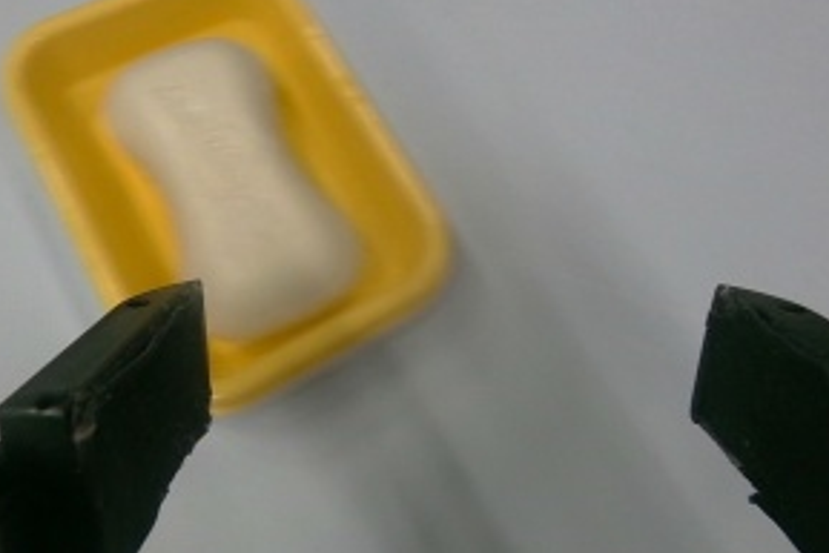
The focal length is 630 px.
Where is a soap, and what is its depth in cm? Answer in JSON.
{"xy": [271, 247], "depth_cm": 16.6}
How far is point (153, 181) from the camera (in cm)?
17.8
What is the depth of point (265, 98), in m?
0.183
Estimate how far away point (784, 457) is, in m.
0.075
